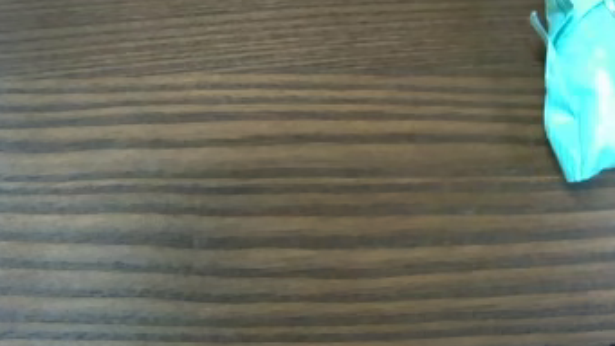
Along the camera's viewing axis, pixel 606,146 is 16.9 cm out.
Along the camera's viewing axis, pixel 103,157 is 17.3 cm out.
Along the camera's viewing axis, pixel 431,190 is 18.2 cm out.
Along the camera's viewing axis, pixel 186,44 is 18.5 cm out.
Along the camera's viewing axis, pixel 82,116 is 17.6 cm out.
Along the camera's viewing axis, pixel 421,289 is 17.4 cm out.
